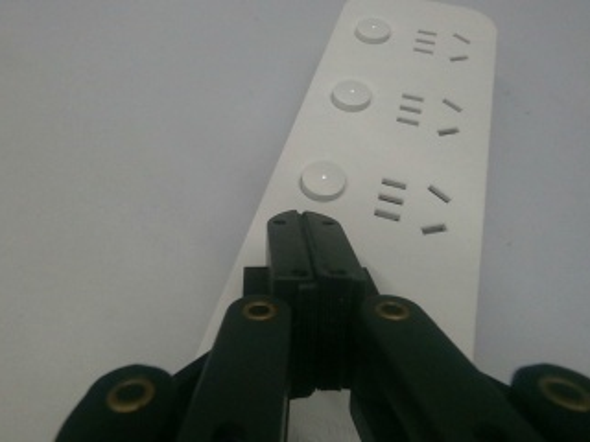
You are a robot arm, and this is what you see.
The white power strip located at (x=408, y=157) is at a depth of 145 millimetres.
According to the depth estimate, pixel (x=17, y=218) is 153 millimetres from the camera.
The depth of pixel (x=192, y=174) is 172 millimetres.
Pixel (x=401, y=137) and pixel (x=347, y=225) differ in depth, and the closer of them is pixel (x=347, y=225).
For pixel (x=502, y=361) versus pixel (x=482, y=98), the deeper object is pixel (x=482, y=98).
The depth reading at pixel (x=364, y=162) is 143 millimetres.
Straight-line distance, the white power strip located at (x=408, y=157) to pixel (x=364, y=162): 16 millimetres.
